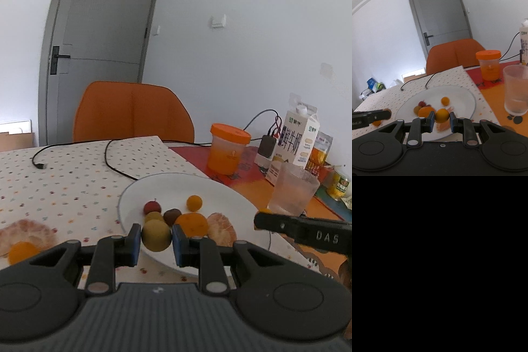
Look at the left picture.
The scene depth at the yellow-green fruit seen at (156, 235) is 133 mm.
Measured point to point, the surface at (233, 144) and the dotted cloth seen at (24, 184) are 435 mm apart.
The 3D distance between the white plate seen at (225, 189) and the yellow-green fruit seen at (156, 235) comes to 223 mm.
The distance from the camera to the dotted cloth seen at (24, 184) is 274 mm.
As for the surface at (233, 144) and the white plate seen at (225, 189), the farther away is the surface at (233, 144).
The surface at (93, 335) lies at roughly 36 mm from the camera.
The camera sees the surface at (60, 41) at a depth of 1070 mm.
Depth comparison of the surface at (201, 169) and the surface at (35, 47): the farther is the surface at (35, 47).
